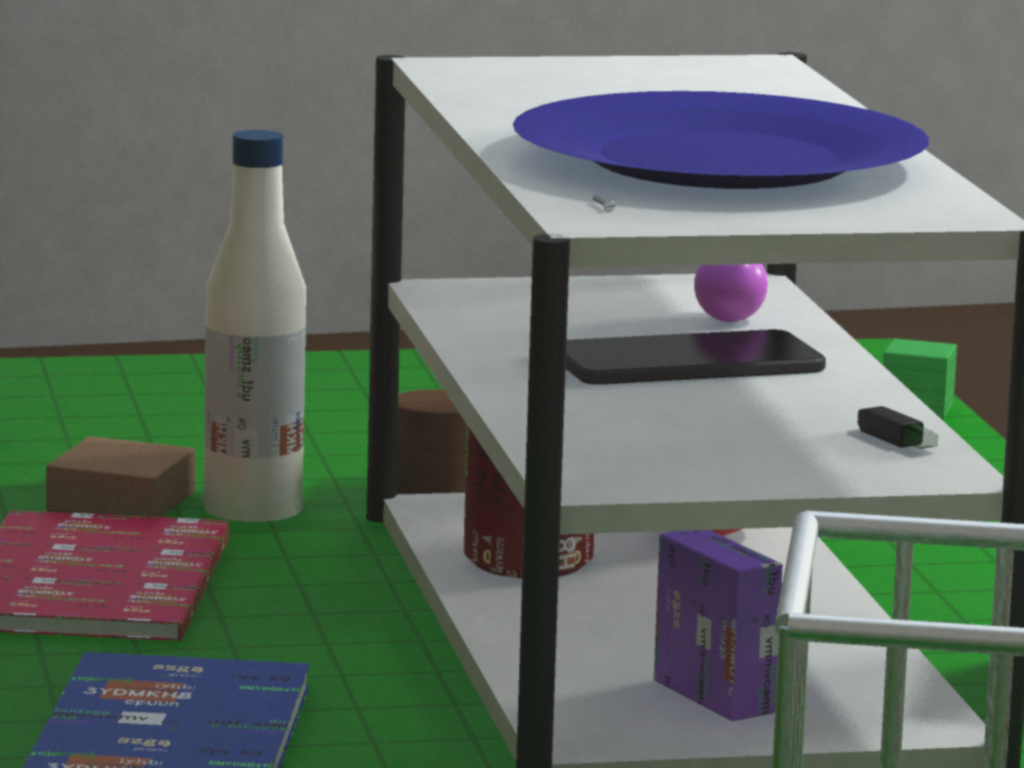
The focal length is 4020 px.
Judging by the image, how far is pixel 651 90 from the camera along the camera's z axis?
2.287 m

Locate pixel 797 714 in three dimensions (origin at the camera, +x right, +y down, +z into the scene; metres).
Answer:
(0.129, 0.149, 1.817)

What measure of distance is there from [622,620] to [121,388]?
1.963 ft

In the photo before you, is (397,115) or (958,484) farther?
(397,115)

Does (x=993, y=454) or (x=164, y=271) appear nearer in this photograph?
(x=993, y=454)

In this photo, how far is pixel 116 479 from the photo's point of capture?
7.909ft

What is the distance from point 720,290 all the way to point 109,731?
47.9 cm

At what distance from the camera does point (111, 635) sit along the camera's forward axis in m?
2.206

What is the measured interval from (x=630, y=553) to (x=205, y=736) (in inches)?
15.35

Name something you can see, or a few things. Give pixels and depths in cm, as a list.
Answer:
- box [120, 478]: 241.0 cm
- book [105, 573]: 228.0 cm

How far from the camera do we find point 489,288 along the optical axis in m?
2.382

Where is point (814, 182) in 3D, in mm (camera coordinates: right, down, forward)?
(155, -103, 2058)

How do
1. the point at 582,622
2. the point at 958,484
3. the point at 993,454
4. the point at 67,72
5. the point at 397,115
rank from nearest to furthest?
the point at 958,484, the point at 582,622, the point at 397,115, the point at 993,454, the point at 67,72

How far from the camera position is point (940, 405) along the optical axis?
2686 millimetres

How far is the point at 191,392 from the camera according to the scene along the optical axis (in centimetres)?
269.8

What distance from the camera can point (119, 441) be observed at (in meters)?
2.475

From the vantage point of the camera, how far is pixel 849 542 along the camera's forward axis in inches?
95.09

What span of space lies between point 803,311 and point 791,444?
28.5 centimetres
